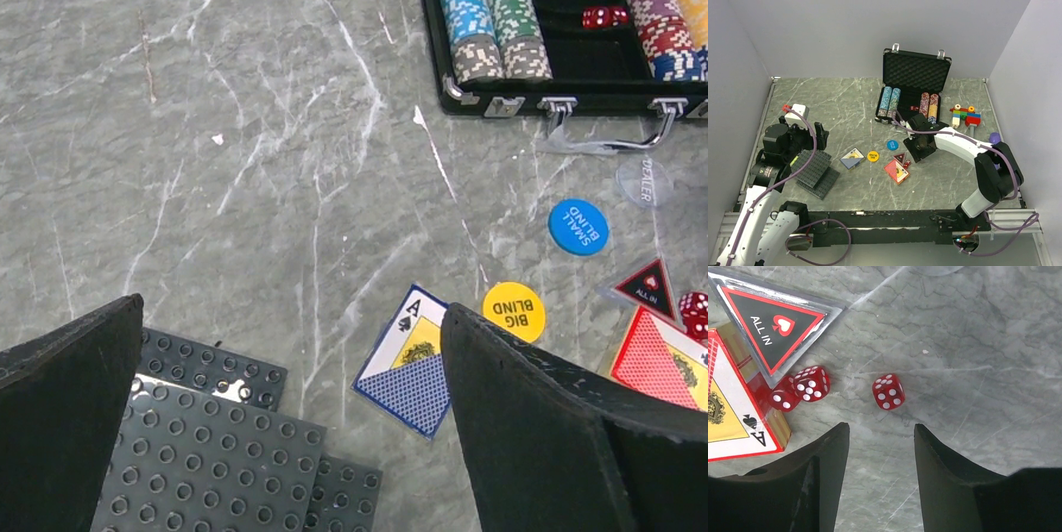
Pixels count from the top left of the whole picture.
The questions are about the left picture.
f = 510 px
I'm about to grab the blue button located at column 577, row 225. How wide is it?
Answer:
5.2 centimeters
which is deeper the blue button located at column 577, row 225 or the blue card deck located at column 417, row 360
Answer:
The blue button
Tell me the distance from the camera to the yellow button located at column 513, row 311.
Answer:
39.6 centimeters
